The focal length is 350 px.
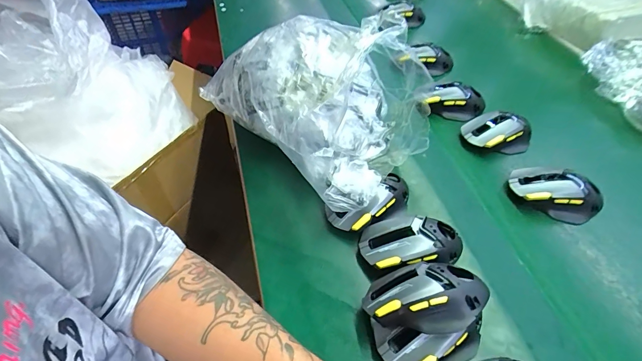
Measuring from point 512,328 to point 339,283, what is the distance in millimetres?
181

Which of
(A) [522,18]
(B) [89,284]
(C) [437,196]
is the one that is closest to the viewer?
(B) [89,284]

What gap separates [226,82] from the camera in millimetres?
524

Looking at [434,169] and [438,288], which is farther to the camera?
[434,169]

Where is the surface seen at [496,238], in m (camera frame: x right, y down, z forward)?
(0.213, 0.071, 0.425)

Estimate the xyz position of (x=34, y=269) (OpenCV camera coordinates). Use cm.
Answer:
(-18.7, 5.8, 22.8)

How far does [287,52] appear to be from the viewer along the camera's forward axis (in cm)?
48.2

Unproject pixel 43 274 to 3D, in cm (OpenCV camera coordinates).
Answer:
(-18.7, 6.3, 23.5)

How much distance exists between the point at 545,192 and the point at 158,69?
0.87m

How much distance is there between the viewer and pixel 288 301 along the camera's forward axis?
0.38 metres

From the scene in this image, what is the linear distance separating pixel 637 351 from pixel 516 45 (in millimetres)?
652

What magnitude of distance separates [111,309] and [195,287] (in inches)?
2.73

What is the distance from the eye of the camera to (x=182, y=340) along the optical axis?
1.032 ft

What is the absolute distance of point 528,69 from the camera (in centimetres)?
77.6

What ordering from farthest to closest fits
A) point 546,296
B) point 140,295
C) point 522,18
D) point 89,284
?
point 522,18, point 546,296, point 140,295, point 89,284

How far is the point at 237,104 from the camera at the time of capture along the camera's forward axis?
1.624 ft

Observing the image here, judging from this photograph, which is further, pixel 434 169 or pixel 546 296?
pixel 434 169

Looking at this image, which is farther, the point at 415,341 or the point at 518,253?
the point at 518,253

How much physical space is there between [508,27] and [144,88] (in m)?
0.83

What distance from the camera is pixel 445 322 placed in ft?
1.04

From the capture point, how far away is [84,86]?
26.15 inches

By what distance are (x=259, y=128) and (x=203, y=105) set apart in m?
0.64

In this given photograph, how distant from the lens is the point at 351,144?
1.526 ft
